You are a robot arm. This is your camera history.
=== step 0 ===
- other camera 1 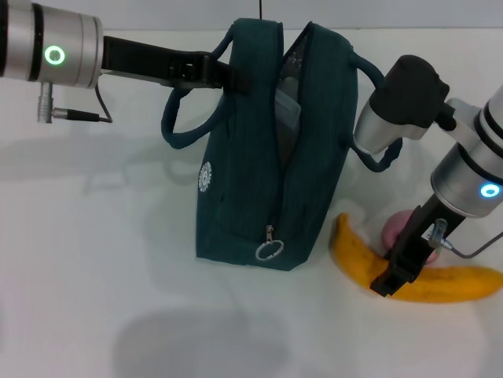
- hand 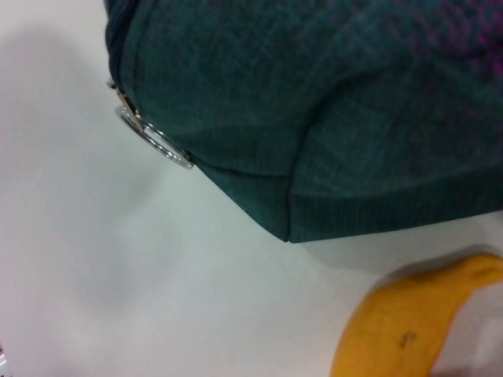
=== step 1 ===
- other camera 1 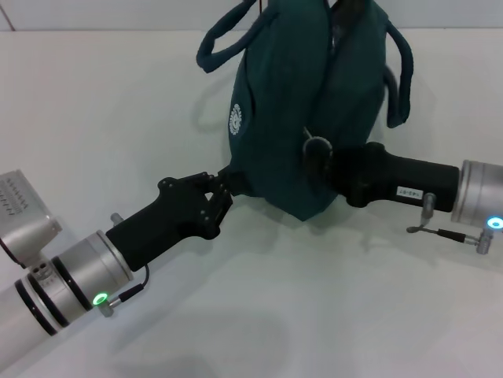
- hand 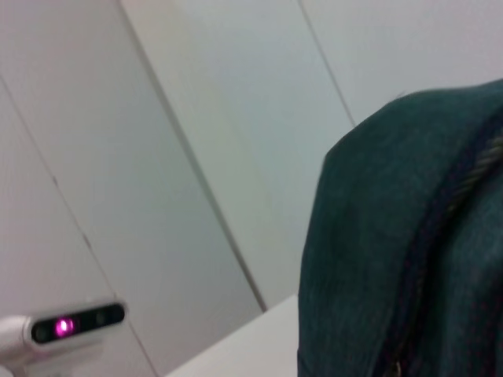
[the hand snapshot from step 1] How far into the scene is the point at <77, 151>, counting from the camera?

The camera is 145.0 centimeters from the point at <77, 151>.

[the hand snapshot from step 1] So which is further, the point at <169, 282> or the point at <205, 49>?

The point at <169, 282>, by depth.

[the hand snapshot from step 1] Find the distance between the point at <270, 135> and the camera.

About 89.6 centimeters.

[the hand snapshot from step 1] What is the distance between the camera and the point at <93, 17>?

Maybe 147.4 centimeters.

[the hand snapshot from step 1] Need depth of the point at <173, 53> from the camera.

Roughly 118.0 centimeters from the viewpoint.

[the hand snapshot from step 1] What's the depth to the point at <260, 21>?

Depth: 76.0 centimeters.

